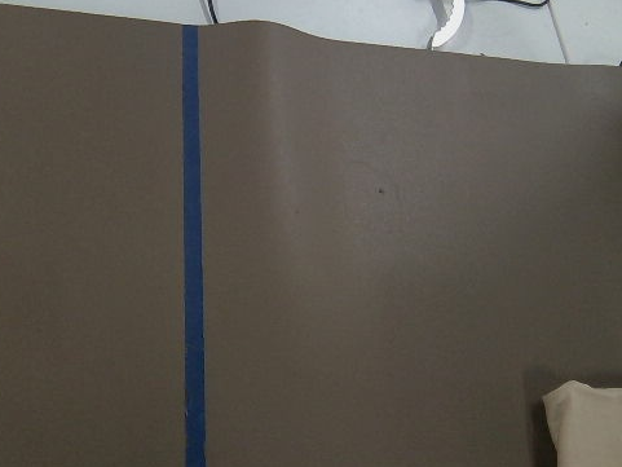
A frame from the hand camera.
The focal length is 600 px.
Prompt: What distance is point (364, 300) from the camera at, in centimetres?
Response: 35.4 centimetres

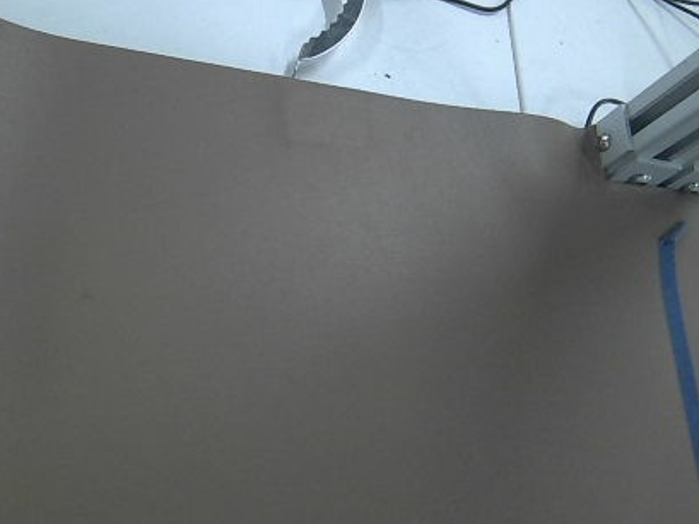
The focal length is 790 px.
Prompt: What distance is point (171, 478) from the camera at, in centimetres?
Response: 28.5 centimetres

